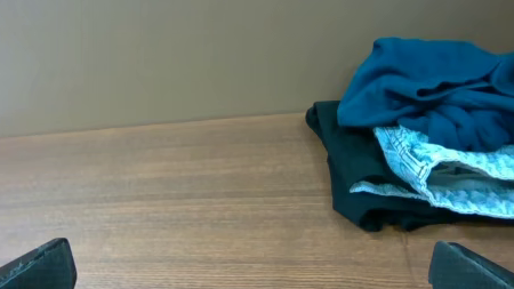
Which horizontal direction in the frame leads the black garment seen at column 356, row 161 to the blue garment seen at column 486, row 101?
Answer:
Right
In the image, should the black garment seen at column 356, row 161 move up or down to reach the blue garment seen at column 486, row 101?
Answer:
Up
Moving forward 60 centimetres, would the gripper's fingertips stop short of the blue garment seen at column 486, row 101? (yes/no)
Answer:
No
